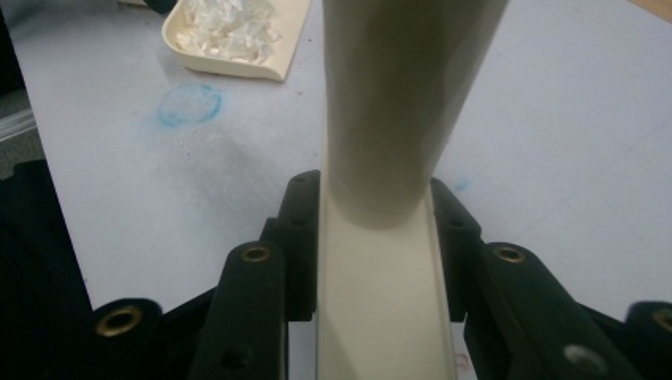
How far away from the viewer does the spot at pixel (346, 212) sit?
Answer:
87 mm.
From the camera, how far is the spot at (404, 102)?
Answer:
61 mm.
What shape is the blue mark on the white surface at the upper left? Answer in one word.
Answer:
Oval
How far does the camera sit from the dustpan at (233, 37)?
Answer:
286 mm.
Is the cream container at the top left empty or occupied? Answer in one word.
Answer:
Occupied
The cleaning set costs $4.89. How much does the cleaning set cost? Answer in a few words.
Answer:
$4.89
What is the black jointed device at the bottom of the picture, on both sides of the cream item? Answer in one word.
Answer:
Gripper
